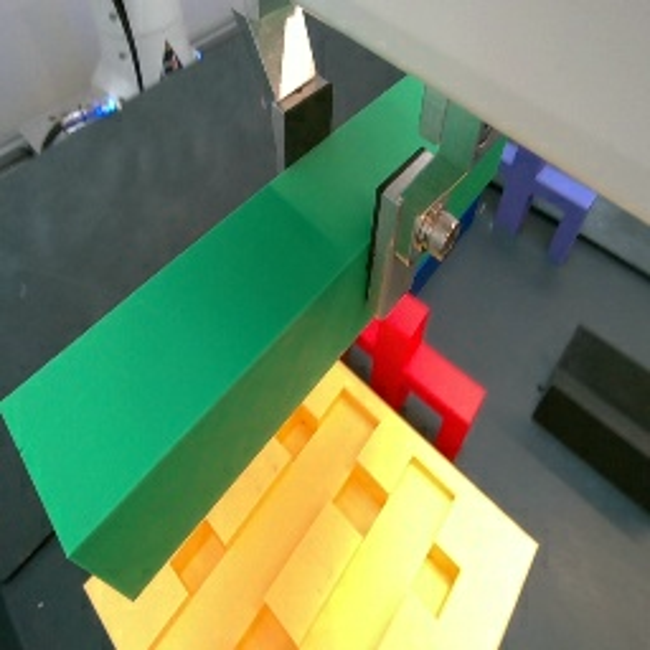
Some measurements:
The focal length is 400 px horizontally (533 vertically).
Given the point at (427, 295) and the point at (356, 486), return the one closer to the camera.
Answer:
The point at (356, 486).
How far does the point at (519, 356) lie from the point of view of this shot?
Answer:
Approximately 43.1 centimeters.
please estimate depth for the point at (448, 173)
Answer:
Approximately 10.7 centimeters.
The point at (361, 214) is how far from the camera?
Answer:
Approximately 12.6 centimeters.
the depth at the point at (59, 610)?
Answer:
Approximately 31.6 centimeters.
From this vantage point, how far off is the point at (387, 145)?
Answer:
Approximately 14.4 centimeters.
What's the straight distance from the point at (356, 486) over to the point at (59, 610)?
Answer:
Approximately 25.1 centimeters.
